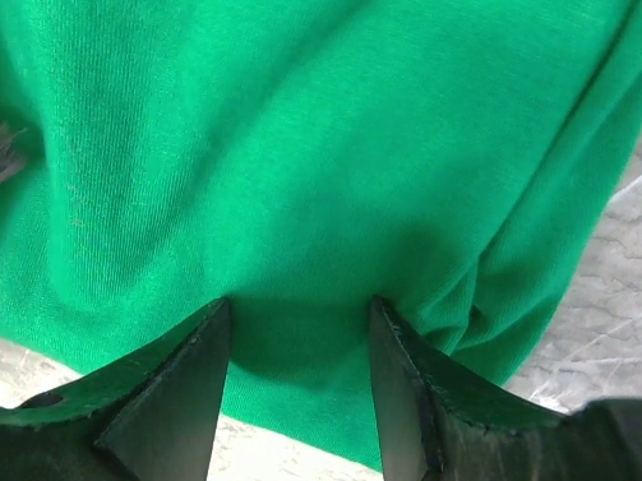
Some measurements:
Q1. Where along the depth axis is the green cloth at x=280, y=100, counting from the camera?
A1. Maybe 4.6 inches.

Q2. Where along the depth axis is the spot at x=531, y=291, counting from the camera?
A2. Maybe 4.9 inches.

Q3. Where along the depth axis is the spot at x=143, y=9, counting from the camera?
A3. Maybe 4.4 inches.

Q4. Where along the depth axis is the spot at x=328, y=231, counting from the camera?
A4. Maybe 5.1 inches.

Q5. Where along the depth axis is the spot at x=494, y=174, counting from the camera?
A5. Maybe 4.5 inches.

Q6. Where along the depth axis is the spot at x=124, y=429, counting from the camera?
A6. Maybe 2.7 inches.

